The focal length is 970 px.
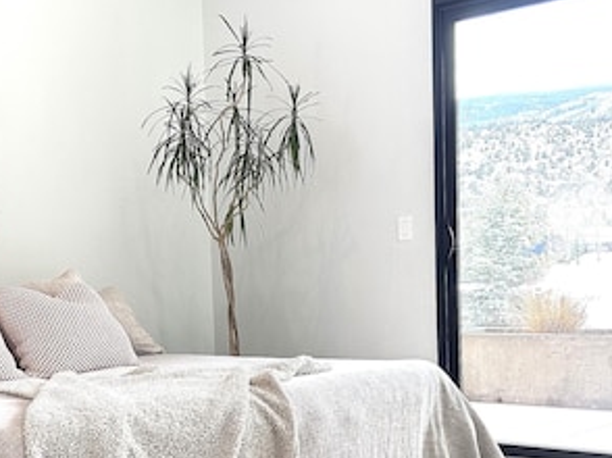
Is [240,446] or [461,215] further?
[461,215]

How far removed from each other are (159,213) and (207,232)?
1.20 feet

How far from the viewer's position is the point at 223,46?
5.30 meters

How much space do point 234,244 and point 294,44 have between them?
1.08 metres

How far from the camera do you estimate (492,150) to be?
14.6 ft

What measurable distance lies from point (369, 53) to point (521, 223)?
3.66 ft

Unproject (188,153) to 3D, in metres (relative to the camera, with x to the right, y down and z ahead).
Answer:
(-0.57, -0.36, 4.76)

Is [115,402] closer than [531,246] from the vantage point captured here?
Yes

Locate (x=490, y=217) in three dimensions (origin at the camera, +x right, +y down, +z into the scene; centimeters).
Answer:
(83, -5, 444)

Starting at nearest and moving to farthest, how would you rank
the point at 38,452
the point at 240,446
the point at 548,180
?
the point at 38,452 → the point at 240,446 → the point at 548,180

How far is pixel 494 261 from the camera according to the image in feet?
14.5

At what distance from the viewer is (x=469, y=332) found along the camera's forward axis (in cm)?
448

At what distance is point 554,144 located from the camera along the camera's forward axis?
4.29m

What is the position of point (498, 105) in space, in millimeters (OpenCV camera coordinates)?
(859, -547, 4439)

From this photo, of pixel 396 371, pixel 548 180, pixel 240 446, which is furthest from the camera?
pixel 548 180

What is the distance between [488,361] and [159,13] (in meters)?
2.45

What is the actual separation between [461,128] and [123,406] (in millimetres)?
2688

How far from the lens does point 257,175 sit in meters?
4.77

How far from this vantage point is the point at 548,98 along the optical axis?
4.31 meters

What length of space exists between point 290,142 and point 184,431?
8.15ft

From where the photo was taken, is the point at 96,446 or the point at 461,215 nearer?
the point at 96,446

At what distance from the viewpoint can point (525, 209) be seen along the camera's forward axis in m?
4.35

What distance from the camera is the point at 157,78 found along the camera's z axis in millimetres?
5078
